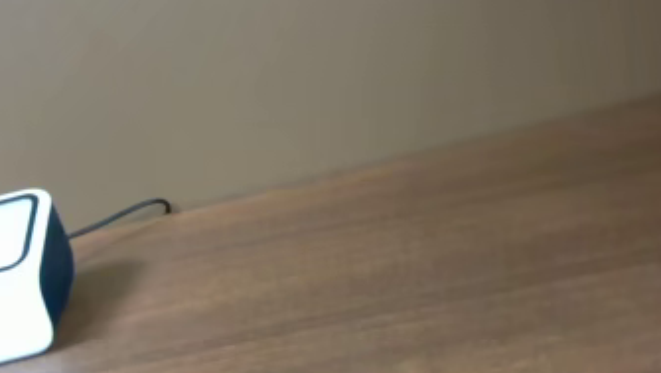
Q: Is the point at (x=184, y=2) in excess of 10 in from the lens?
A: Yes
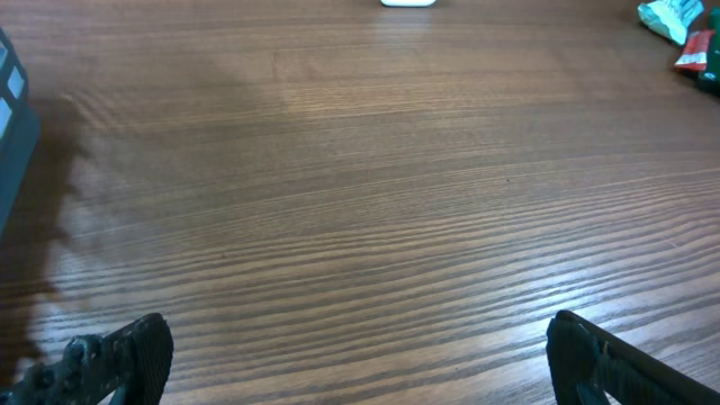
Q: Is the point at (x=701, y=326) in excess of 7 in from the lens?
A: Yes
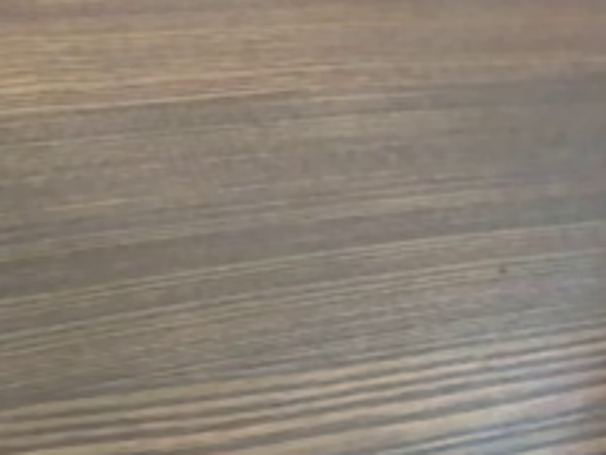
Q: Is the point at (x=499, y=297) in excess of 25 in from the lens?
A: No
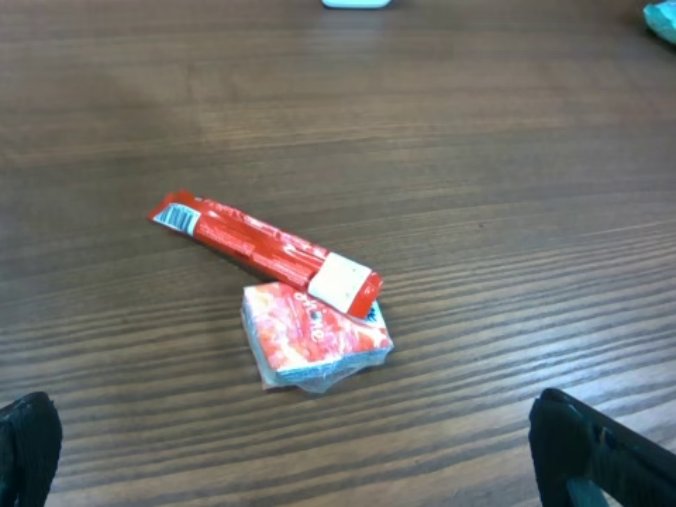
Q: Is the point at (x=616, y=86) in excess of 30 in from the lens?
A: No
